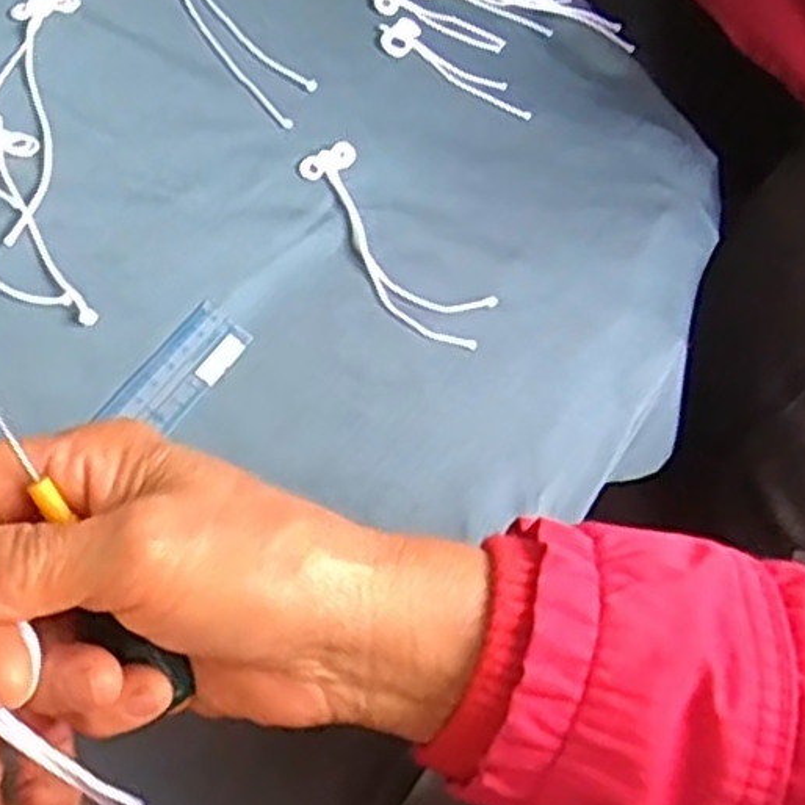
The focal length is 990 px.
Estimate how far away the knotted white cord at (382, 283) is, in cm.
44.9
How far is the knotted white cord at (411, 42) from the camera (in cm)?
52.8
